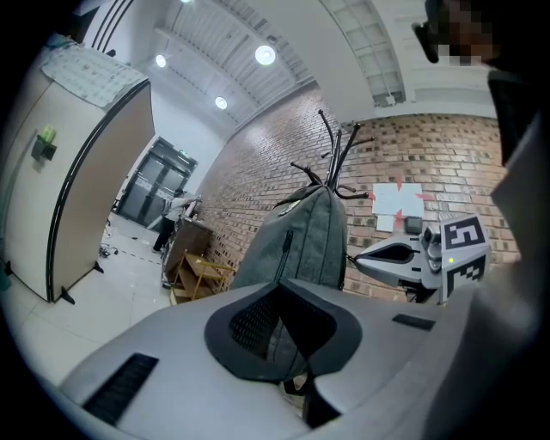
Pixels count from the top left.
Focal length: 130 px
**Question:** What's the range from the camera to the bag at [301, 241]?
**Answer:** Estimated at 8.9 inches.

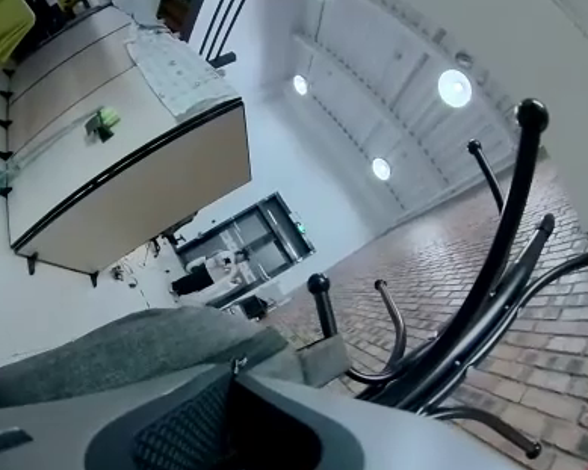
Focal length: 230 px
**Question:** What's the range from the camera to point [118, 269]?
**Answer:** Estimated at 83.2 inches.

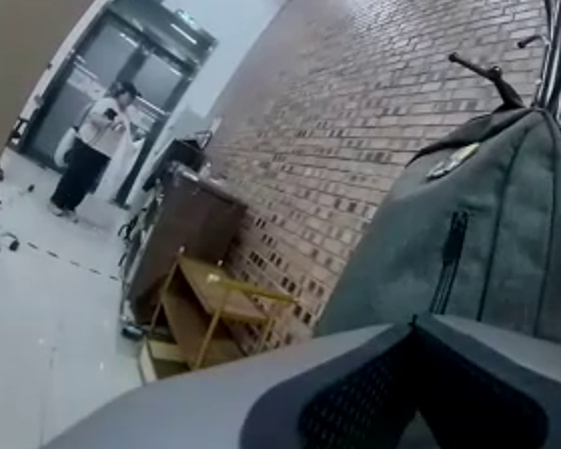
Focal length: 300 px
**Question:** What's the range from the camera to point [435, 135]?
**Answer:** Estimated at 37.3 inches.

